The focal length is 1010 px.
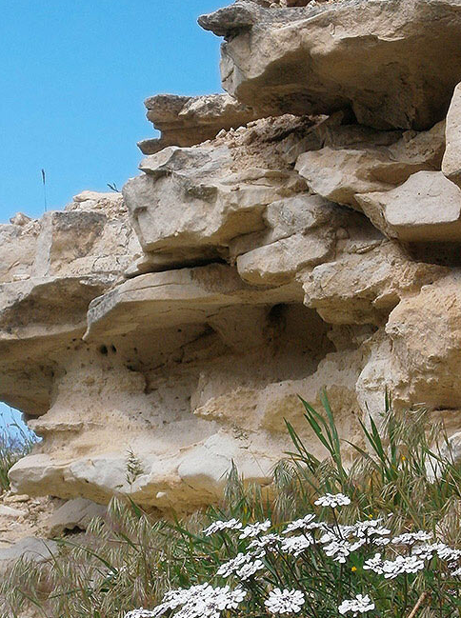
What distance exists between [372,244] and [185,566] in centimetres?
199

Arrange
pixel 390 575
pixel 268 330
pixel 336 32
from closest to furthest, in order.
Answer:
1. pixel 390 575
2. pixel 336 32
3. pixel 268 330

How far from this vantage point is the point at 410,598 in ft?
11.5

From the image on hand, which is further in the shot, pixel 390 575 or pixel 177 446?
pixel 177 446

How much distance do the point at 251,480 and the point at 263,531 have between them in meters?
1.65

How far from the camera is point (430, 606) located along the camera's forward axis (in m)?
3.53

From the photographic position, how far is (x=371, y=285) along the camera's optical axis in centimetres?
520

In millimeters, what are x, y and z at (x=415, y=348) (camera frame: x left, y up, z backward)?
(-882, -191, -4819)

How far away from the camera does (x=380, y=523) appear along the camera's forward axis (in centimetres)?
406

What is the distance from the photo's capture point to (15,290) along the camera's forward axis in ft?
22.9

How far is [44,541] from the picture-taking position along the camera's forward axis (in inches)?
269

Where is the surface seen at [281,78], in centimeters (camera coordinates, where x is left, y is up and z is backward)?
(-27, 123, -544)

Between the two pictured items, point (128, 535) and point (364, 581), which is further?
point (128, 535)

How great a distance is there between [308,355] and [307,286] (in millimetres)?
1047

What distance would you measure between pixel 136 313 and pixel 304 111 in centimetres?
168

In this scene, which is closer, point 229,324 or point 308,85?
point 308,85

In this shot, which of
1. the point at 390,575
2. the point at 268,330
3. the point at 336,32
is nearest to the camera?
the point at 390,575

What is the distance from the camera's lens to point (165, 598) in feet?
12.4

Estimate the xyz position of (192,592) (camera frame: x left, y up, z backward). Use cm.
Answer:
(13, -101, -356)

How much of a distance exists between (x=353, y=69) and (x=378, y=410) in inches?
68.7

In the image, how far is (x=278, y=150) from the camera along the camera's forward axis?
5988 mm

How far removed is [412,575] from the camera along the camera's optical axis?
3632 millimetres

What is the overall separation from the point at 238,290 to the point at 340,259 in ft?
2.97
